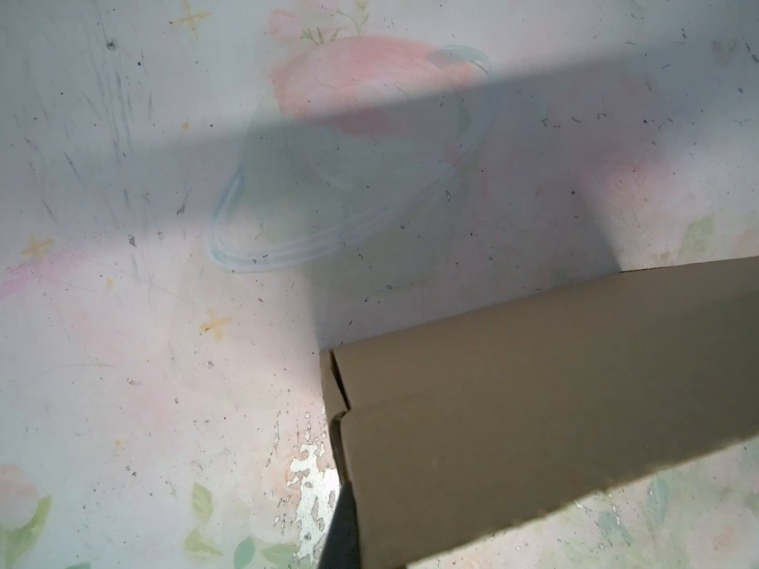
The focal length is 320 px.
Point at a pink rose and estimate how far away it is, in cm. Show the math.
Location: (286, 28)
Endpoints: (268, 20), (302, 29)
Size in pixels = sqrt((302 - 268)^2 + (29 - 20)^2) = 35 px
Actual size ≈ 2.8 cm
Distance from the camera = focal length * actual size / size in pixels = 320 * 2.8 / 35 = 25.6 cm
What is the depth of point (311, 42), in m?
0.26
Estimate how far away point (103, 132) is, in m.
0.24
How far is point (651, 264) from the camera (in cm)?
30.4
